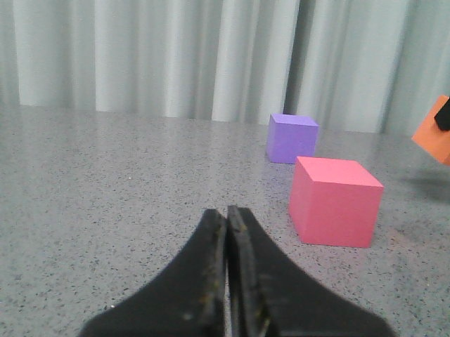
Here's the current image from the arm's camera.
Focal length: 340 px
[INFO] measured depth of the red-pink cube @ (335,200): 290 mm
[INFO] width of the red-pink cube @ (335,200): 83 mm
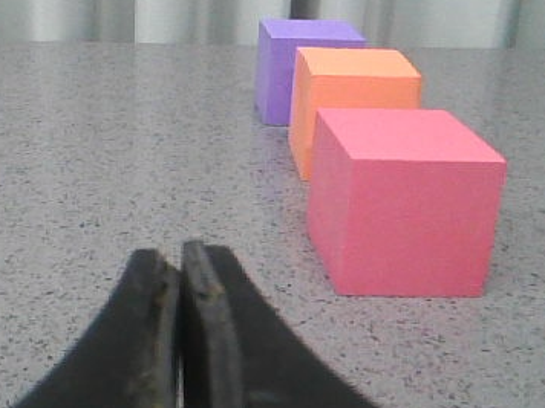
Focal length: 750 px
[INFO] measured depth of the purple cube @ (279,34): 489 mm
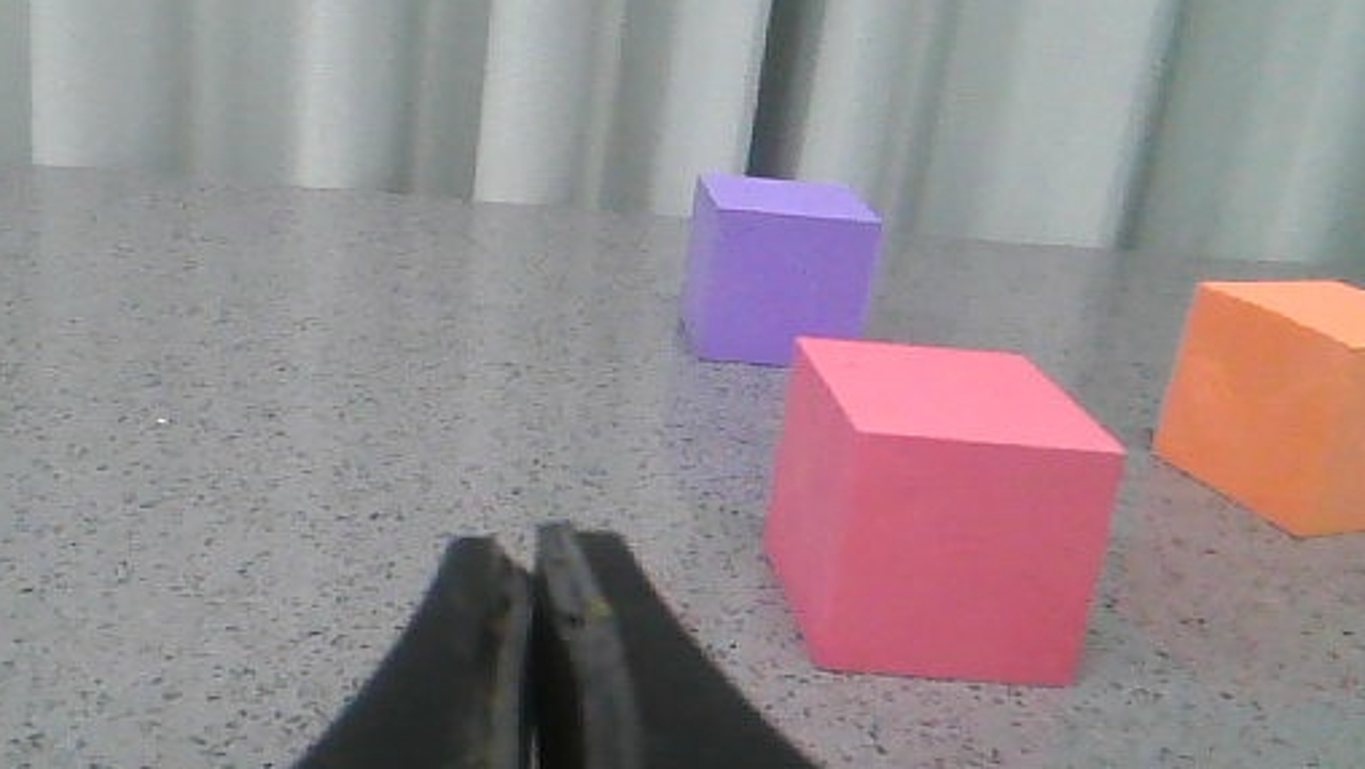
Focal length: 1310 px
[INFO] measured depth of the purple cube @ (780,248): 484 mm
